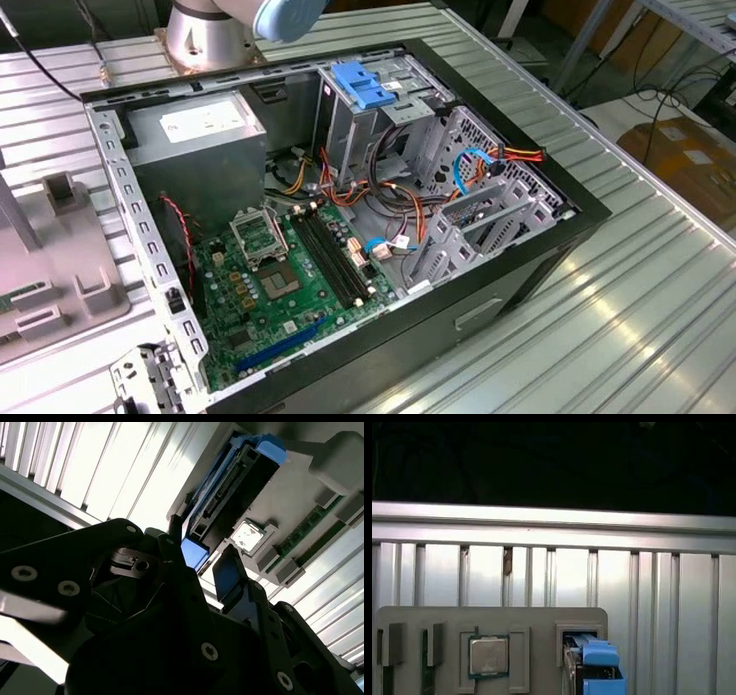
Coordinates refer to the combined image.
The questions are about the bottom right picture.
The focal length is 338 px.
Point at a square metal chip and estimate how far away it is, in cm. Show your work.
Position in the image: (487, 656)
Edge pixels: (488, 636), (488, 676)
Size in the image = 676 - 636 = 40 px
Real size ~ 3.5 cm
Distance from the camera = focal length * real size / size in the image = 338 * 3.5 / 40 = 29.6 cm
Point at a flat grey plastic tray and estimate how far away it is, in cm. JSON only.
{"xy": [540, 625], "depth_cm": 30.7}
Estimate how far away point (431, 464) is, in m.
1.08
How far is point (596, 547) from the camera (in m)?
0.32
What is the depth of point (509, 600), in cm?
31.6
